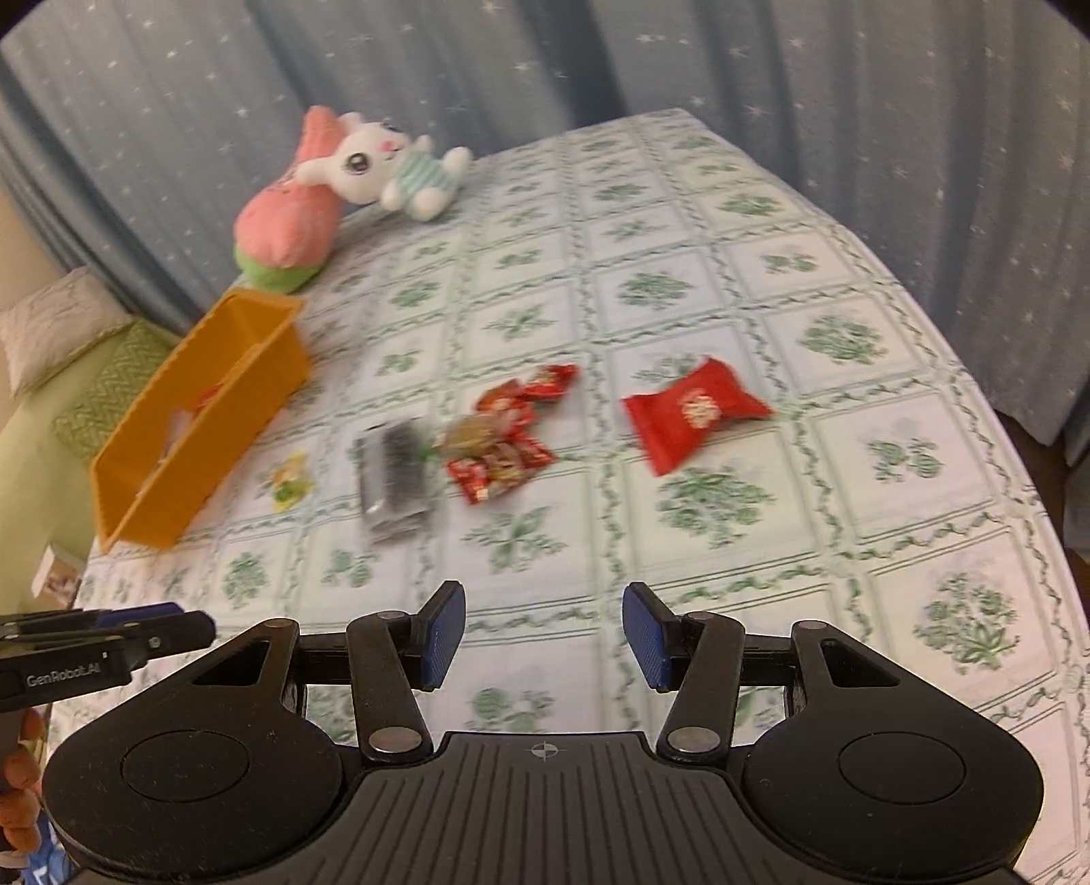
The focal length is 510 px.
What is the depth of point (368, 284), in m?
0.485
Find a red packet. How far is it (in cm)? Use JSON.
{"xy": [675, 419], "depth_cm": 24.1}
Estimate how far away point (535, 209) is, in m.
0.464
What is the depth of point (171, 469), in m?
0.326
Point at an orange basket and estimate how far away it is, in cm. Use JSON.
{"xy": [172, 489], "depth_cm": 33.5}
